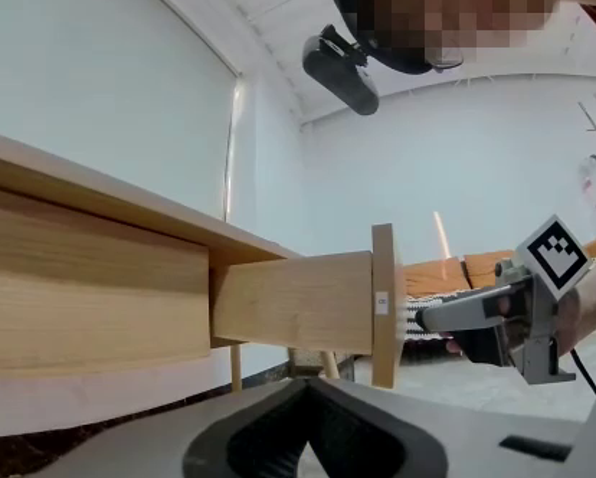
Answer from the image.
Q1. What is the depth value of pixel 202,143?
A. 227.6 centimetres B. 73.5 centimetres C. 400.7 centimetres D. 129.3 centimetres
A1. D

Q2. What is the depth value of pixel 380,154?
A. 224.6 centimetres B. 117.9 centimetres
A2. A

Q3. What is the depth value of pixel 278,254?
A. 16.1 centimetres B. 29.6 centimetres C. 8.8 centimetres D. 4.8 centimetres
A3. B

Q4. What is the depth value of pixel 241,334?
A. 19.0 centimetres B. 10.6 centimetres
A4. A

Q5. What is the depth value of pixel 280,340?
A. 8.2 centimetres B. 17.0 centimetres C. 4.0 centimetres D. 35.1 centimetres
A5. B

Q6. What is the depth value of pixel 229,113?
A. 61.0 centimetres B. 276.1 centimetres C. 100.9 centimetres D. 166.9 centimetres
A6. D

